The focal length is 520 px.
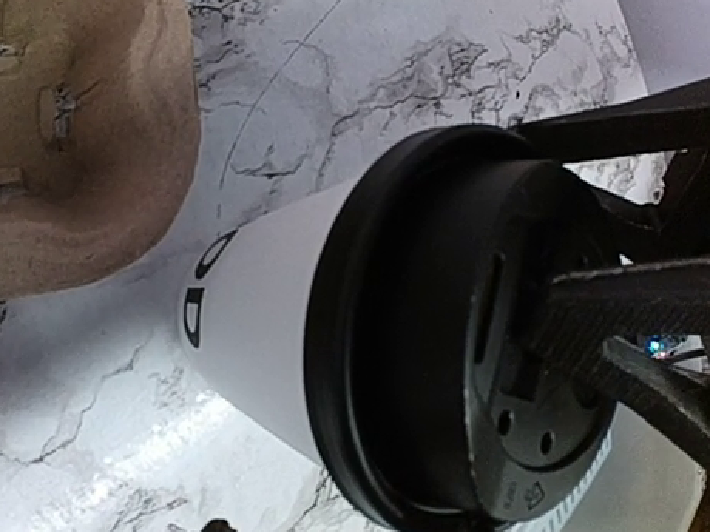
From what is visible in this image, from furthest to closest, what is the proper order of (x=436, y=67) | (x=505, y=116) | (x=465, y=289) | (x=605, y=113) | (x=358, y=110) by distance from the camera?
(x=505, y=116)
(x=436, y=67)
(x=358, y=110)
(x=605, y=113)
(x=465, y=289)

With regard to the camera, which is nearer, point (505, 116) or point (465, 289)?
point (465, 289)

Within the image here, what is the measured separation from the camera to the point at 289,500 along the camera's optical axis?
19.5cm

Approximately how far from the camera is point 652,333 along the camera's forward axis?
0.081 metres

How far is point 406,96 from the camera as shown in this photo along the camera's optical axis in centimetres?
24.2

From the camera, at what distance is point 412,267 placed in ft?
0.267

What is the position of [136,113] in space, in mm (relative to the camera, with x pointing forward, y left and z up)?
(123, 56, 40)

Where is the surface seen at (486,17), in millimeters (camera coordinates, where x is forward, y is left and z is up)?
(290, -82, 153)

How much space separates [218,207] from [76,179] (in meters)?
0.053

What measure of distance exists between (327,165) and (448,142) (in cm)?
12.1

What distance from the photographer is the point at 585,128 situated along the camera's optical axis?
0.115 metres

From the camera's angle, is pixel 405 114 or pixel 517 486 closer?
pixel 517 486

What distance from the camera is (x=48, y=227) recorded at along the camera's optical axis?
0.353 ft

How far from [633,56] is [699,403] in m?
0.490

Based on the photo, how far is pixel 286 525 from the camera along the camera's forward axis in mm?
194

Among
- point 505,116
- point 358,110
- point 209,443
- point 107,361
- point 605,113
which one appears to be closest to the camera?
point 605,113

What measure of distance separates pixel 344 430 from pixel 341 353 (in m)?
0.012

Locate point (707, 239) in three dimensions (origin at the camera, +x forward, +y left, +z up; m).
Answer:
(0.134, -0.108, 0.008)

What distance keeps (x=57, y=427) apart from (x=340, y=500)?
123 mm

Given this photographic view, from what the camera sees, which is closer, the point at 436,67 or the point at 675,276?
the point at 675,276

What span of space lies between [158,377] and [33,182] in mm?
76

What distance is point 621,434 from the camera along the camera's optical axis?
414mm

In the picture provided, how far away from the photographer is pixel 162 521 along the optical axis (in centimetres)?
16.1
